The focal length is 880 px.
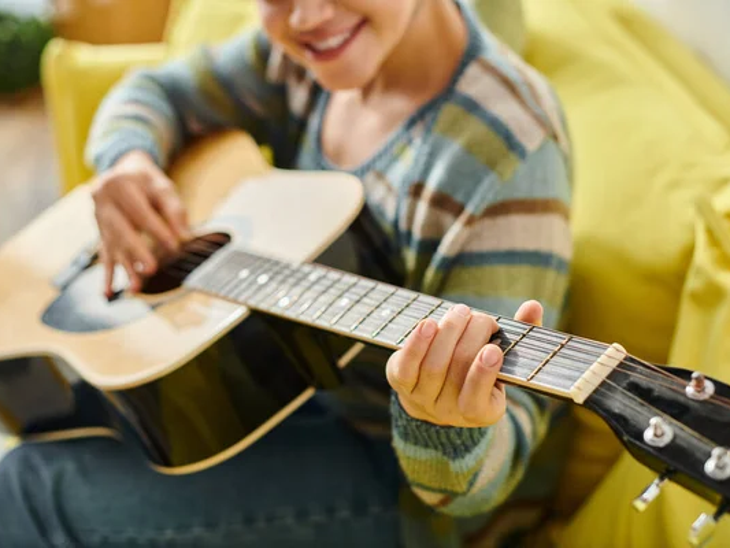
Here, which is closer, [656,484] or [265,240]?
[656,484]

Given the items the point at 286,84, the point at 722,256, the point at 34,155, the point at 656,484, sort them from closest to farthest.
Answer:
the point at 656,484 → the point at 722,256 → the point at 286,84 → the point at 34,155

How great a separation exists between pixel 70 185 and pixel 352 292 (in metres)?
0.87

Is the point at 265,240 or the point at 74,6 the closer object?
the point at 265,240

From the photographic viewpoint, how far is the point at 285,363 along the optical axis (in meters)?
0.85

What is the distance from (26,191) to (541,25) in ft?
4.86

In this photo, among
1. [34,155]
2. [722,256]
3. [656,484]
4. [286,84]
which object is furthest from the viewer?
[34,155]

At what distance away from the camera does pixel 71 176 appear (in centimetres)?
143

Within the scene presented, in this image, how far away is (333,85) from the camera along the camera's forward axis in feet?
2.89

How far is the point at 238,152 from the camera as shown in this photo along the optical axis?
1.13 meters

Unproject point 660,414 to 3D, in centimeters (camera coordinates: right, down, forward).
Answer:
(17, 8, 51)

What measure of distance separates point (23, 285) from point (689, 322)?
0.77m

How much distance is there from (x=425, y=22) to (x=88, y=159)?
0.55 metres

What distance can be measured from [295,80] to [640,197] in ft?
1.51

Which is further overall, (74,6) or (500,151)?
(74,6)

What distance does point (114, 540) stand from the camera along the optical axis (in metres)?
0.97

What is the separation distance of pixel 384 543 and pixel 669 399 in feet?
1.74

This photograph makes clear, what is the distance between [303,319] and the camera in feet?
2.46

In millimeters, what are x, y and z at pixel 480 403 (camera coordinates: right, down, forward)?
(78, 87, 590)

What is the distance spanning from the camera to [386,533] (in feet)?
3.18

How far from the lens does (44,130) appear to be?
241 centimetres

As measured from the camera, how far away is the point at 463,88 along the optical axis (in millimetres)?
854

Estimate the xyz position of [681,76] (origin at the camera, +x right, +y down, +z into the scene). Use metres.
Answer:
(0.39, -0.25, 1.09)
